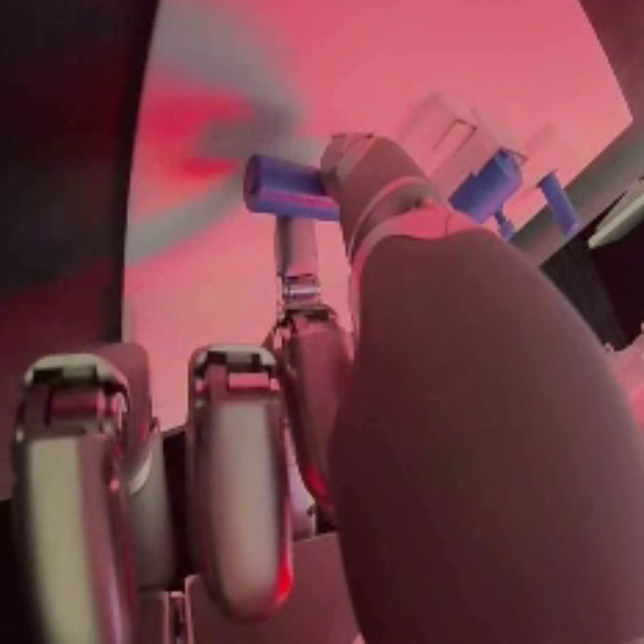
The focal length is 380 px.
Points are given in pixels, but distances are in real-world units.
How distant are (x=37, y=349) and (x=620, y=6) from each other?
0.313 metres

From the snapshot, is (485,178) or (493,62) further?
(485,178)

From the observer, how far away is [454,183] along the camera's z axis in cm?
17.1

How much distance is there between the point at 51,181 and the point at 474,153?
16.4cm

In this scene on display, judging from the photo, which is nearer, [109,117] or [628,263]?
[109,117]

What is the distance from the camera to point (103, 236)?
121 mm

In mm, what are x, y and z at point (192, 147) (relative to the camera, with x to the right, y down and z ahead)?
(-42, -43, 110)

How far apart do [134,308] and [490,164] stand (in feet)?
0.571

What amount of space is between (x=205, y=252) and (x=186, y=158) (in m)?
0.048

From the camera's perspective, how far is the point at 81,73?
7.5cm

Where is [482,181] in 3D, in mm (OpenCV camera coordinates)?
(76, -55, 163)

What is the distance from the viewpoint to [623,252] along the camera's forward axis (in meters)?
1.833

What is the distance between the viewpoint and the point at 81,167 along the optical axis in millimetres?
96

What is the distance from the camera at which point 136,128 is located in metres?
0.095

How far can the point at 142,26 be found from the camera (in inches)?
2.93

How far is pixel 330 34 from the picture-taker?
0.097 meters

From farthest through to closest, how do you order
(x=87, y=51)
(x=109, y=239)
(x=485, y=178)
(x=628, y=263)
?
(x=628, y=263)
(x=485, y=178)
(x=109, y=239)
(x=87, y=51)
